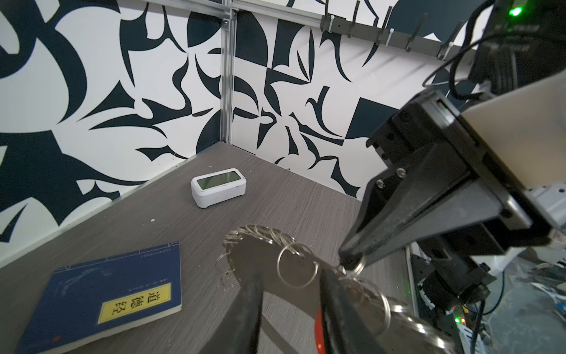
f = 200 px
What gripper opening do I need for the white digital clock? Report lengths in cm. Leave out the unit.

8.0

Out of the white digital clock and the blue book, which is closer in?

blue book

